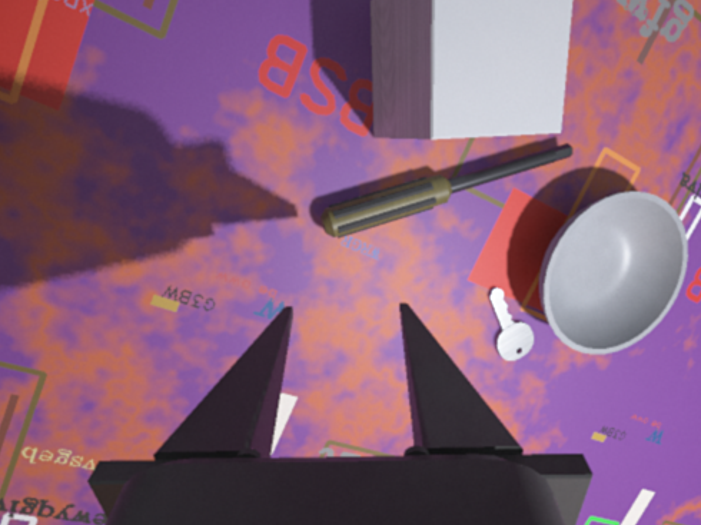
(1) Need depth of the block at 468,63 from the camera.
A) 14.7 cm
B) 24.4 cm
Solution: A) 14.7 cm
(2) How far from the bowl at 613,272 is the screwdriver at 424,193?
A) 13.3 cm
B) 23.4 cm
Solution: A) 13.3 cm
(3) The spot at pixel 657,175 nearer to the lens than the spot at pixel 379,85?
A) Yes
B) No
Solution: B) No
(4) Is distance camera to the key at 510,331 smaller than 50 cm?
A) Yes
B) No
Solution: A) Yes
(5) The bowl at 613,272 is it farther from camera than the screwdriver at 424,193?
A) No
B) Yes
Solution: B) Yes
(6) Could you estimate how far the spot at pixel 342,331 is from the camera?
A) 80.7 cm
B) 150.3 cm
C) 43.4 cm
D) 23.3 cm
Solution: D) 23.3 cm
(7) Tell which is farther away: the spot at pixel 315,435 or the spot at pixel 106,87.
A) the spot at pixel 315,435
B) the spot at pixel 106,87
Solution: A) the spot at pixel 315,435
